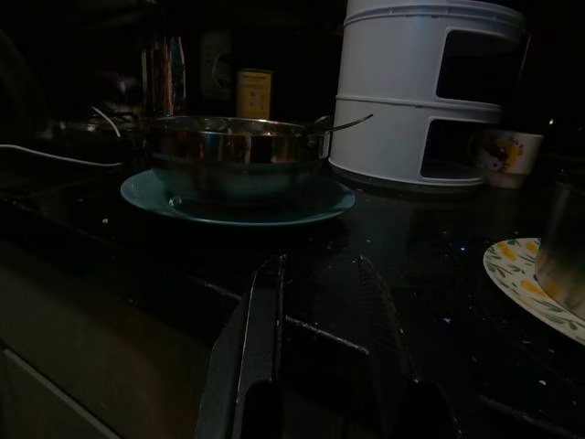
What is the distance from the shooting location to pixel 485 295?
225 mm

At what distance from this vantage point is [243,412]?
0.061 m

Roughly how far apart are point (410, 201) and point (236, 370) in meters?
0.378

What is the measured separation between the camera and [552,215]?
243 millimetres

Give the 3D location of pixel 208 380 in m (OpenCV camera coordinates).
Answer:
(-0.016, 0.032, 0.070)

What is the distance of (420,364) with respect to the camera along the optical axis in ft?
0.223

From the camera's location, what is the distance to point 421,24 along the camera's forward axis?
43.1 centimetres

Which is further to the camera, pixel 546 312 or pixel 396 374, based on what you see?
pixel 546 312

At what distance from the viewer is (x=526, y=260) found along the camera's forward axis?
275 mm

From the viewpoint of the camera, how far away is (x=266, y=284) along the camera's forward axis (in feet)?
0.295

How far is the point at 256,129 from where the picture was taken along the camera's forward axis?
38.4 centimetres

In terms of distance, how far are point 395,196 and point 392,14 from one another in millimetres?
222

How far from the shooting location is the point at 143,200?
0.946 ft

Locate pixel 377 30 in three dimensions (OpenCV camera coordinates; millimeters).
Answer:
(110, -231, 462)

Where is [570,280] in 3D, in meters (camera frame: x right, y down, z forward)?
(0.168, 0.040, 0.219)

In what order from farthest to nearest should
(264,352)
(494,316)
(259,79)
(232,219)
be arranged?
(259,79) → (232,219) → (494,316) → (264,352)

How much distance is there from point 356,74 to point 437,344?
477mm

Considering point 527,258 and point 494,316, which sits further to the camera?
point 527,258

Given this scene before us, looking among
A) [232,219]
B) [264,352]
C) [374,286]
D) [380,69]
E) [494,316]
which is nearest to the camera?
[264,352]

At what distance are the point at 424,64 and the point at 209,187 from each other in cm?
31.6

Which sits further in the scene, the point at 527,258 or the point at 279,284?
the point at 527,258

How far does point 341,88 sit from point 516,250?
34.0 cm

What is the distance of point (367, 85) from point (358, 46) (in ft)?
0.184
